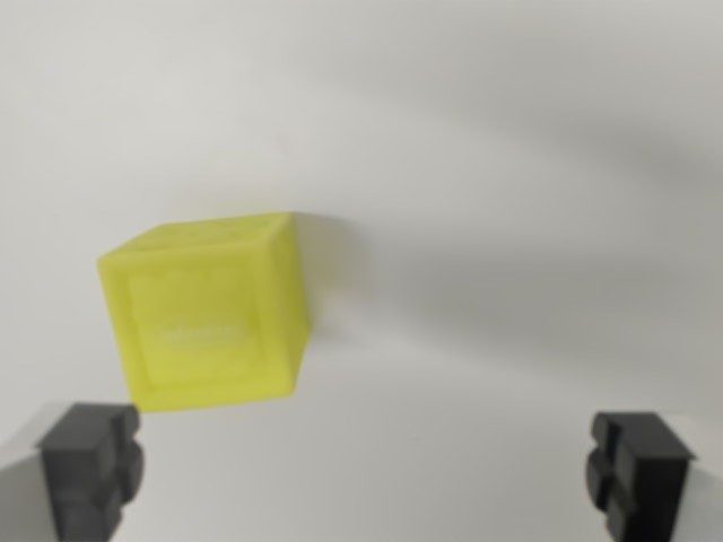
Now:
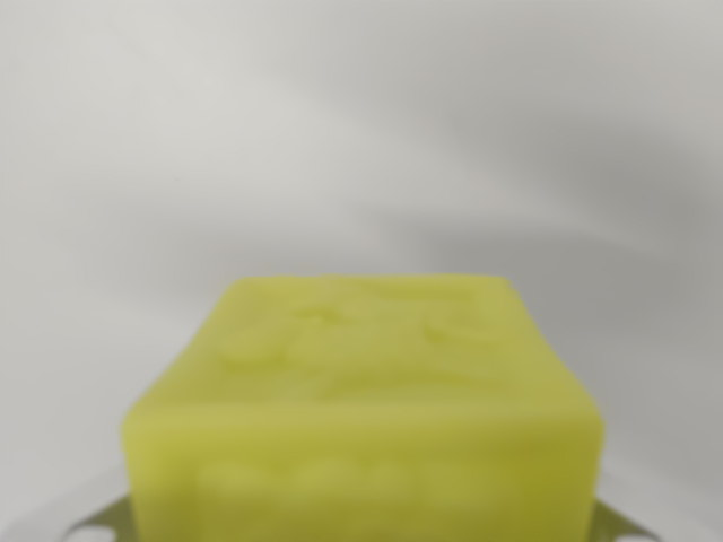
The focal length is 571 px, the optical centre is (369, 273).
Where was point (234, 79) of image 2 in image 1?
[86, 123]
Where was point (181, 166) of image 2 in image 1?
[53, 202]
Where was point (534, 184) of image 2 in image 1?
[360, 185]
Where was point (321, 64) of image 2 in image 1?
[158, 103]
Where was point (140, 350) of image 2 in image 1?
[44, 365]
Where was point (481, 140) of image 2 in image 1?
[307, 152]
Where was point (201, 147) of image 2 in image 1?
[68, 184]
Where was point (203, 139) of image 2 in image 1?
[69, 177]
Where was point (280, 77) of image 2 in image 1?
[125, 117]
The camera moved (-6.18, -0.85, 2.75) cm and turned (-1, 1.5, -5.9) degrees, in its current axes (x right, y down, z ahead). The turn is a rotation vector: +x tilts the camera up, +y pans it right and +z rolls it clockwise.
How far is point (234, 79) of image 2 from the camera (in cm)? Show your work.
Match in image 1: (86, 123)
Lens distortion: small
Without the rotation = (86, 123) rotated by (1, -1.5, 5.9) degrees = (83, 81)
Parallax in x = 83 - 234 = -151 px
Pixels from centre = 83 - 369 = -286 px
Depth = (focal length * move right - pixels from centre * move ahead) / parallax = (571 * (-6.18) - (-286) * 2.75) / (-151) = (-3528.78 - (-786.5)) / (-151) = -2742.28 / (-151) = 18.2 cm
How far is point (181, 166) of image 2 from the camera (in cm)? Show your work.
Match in image 1: (53, 202)
Lens distortion: small
Without the rotation = (53, 202) rotated by (1, -1.5, 5.9) degrees = (42, 157)
Parallax in x = 42 - 181 = -139 px
Pixels from centre = 42 - 369 = -327 px
Depth = (focal length * move right - pixels from centre * move ahead) / parallax = (571 * (-6.18) - (-327) * 2.75) / (-139) = (-3528.78 - (-899.25)) / (-139) = -2629.53 / (-139) = 18.9 cm
